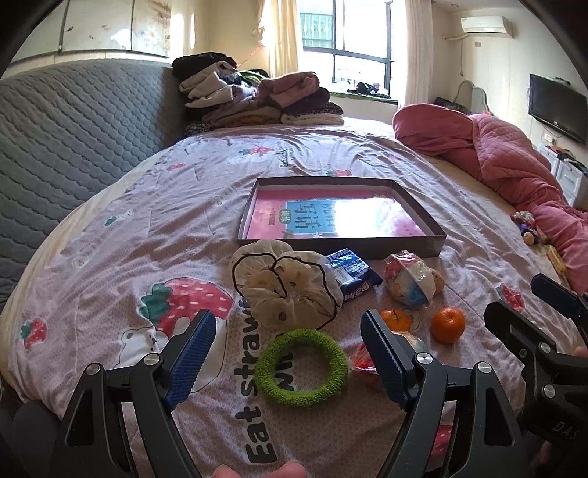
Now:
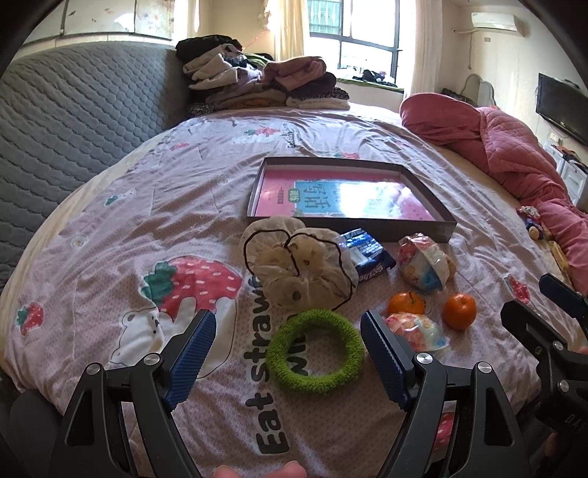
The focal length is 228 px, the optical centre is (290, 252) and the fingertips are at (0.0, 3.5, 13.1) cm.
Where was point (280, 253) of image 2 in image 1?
[267, 276]
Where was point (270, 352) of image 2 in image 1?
[258, 369]
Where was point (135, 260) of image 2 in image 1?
[133, 280]
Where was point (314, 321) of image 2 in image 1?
[299, 340]
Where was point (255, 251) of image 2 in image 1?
[243, 274]
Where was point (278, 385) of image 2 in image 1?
[266, 399]
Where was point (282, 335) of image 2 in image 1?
[269, 353]
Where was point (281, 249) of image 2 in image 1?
[268, 272]
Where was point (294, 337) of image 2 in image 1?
[281, 355]
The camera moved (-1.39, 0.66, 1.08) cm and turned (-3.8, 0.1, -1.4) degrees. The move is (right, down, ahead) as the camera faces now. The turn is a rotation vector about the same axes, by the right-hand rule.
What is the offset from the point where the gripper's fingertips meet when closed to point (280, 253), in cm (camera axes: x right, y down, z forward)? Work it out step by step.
Match in image 1: (267, 276)
Lens distortion: small
Corrected for the turn = (267, 276) rotated by (3.8, -0.1, 1.4) degrees = (266, 260)
Parallax in x = 266 − 280 = -14 px
Pixels from centre = 266 − 290 = -24 px
Depth = (focal length × move right − pixels from centre × move ahead) ÷ parallax = (228 × (-1.39) − (-24) × 1.08) ÷ (-14) = (-316.92 − (-25.92)) ÷ (-14) = -291 ÷ (-14) = 20.8 cm
Right of the camera = (x − centre x) × depth ÷ focal length = (280 − 290) × 20.8 ÷ 228 = -0.9 cm
Down from the camera = (y − centre y) × depth ÷ focal length = (253 − 252) × 20.8 ÷ 228 = 0.1 cm
Offset = (right, down, depth) − fingertips = (-0.9, 0.1, 20.8) − (0.0, 3.5, 13.1) = (-0.9, -3.4, 7.7) cm
Between the fingers? no
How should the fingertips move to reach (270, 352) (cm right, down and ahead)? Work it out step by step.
Match in image 1: (258, 369)
Lens distortion: too large to triangulate
Estimated depth ≈ 16.4 cm
Right of the camera ≈ -1.5 cm
Down from the camera ≈ 7.8 cm
Offset = (right, down, depth) − fingertips = (-1.5, 7.8, 16.4) − (0.0, 3.5, 13.1) = (-1.5, 4.3, 3.3) cm
Between the fingers? no
